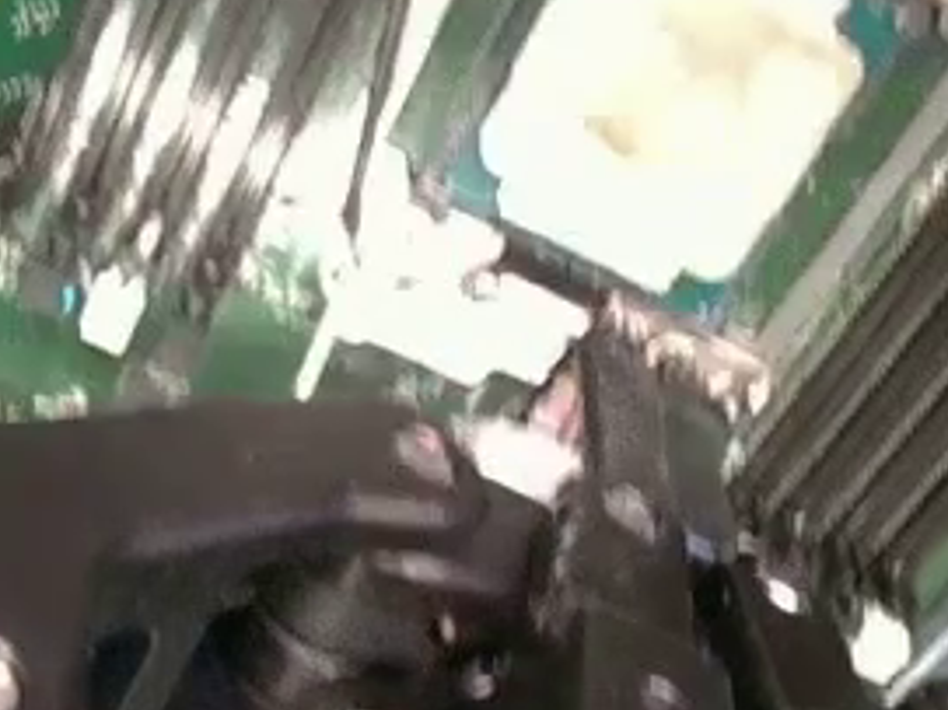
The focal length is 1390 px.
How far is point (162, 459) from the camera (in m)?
0.10
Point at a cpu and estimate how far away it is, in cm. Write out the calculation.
Pixel: (676, 61)
Edges: (535, 20), (800, 177)
Size in the image = √((800 − 535)² + (177 − 20)²) = 308 px
True size ≈ 4.4 cm
Depth = focal length × true size / size in the image = 1390 × 4.4 / 308 = 19.9 cm
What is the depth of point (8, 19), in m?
0.17
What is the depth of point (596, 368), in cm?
15.1
